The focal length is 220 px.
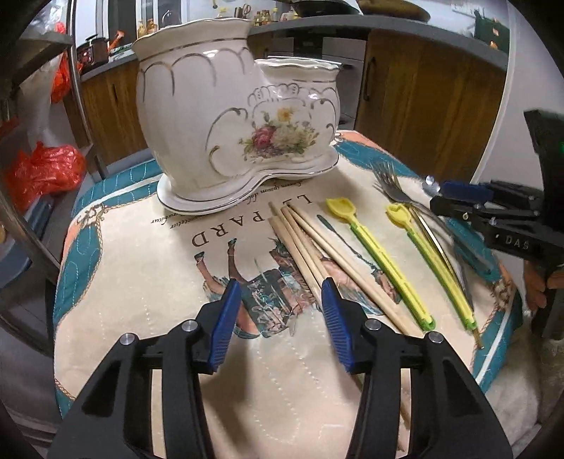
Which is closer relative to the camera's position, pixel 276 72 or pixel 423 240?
pixel 276 72

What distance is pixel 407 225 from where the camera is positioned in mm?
173

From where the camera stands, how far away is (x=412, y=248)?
160 millimetres

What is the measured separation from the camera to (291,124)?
0.498ft

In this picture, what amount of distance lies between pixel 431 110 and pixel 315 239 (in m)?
0.522

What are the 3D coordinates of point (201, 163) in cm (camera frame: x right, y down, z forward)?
(-5.2, -4.5, 13.3)

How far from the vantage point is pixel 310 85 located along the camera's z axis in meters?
0.135

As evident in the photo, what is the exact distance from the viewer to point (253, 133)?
0.141 m

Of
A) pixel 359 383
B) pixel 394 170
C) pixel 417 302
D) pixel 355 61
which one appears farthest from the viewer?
pixel 355 61

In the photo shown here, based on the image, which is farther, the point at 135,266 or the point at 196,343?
the point at 135,266

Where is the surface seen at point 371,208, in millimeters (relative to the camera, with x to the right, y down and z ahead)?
(88, -22, 194)

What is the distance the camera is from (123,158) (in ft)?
3.848

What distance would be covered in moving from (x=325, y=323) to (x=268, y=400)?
0.187 ft

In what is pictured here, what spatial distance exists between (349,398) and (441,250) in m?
0.148

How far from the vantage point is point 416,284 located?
13.7cm

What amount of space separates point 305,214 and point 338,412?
0.153 metres

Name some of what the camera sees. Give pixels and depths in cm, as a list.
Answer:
- white two-pot ceramic holder (229, 119): 11.9 cm
- patterned cloth (140, 282): 13.3 cm

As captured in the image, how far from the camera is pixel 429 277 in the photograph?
0.459 feet
